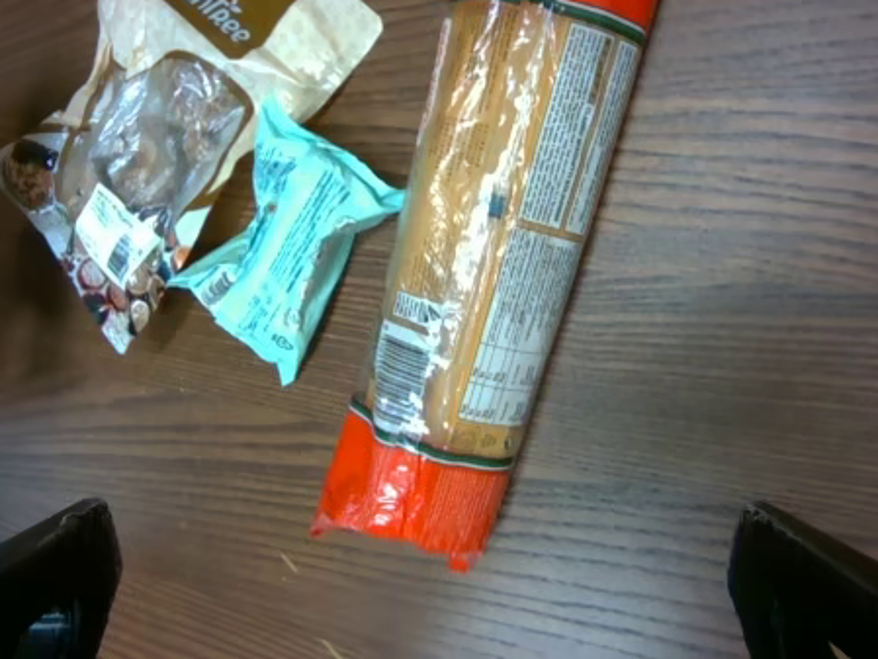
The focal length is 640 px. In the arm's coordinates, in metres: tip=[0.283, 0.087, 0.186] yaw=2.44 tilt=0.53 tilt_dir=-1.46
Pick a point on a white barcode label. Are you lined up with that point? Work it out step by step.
White barcode label: at (401, 354)
Spot straight below the gripper: (600, 355)
Error right in the picture ≈ -0.073 m
Error up in the picture ≈ 0.001 m
Picture right, in the arm's axes = (cos(yaw), sin(yaw)) = (cos(2.44), sin(2.44)) = (-0.764, 0.645)
Picture up, in the arm's axes = (-sin(yaw), cos(yaw)) = (-0.645, -0.764)
Move = error right * picture right + error up * picture up = -0.073 * (-0.764, 0.645) + 0.001 * (-0.645, -0.764) = (0.055, -0.048) m
Target = tip + move = (0.283, 0.087) + (0.055, -0.048) = (0.338, 0.039) m
Distance to move = sqrt(0.055^2 + (-0.048)^2) = 0.073 m
Lined up (within 0.02 m)? 0.073 >= 0.02, so no
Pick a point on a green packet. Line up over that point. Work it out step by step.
Green packet: at (263, 284)
Spot straight below the gripper: (600, 355)
Error right in the picture ≈ -0.159 m
Error up in the picture ≈ 0.027 m
Picture right, in the arm's axes = (cos(yaw), sin(yaw)) = (cos(2.44), sin(2.44)) = (-0.764, 0.645)
Picture up, in the arm's axes = (-sin(yaw), cos(yaw)) = (-0.645, -0.764)
Move = error right * picture right + error up * picture up = -0.159 * (-0.764, 0.645) + 0.027 * (-0.645, -0.764) = (0.104, -0.123) m
Target = tip + move = (0.283, 0.087) + (0.104, -0.123) = (0.387, -0.036) m
Distance to move = sqrt(0.104^2 + (-0.123)^2) = 0.161 m
Lined up already (within 0.02 m)? 0.161 >= 0.02, so no
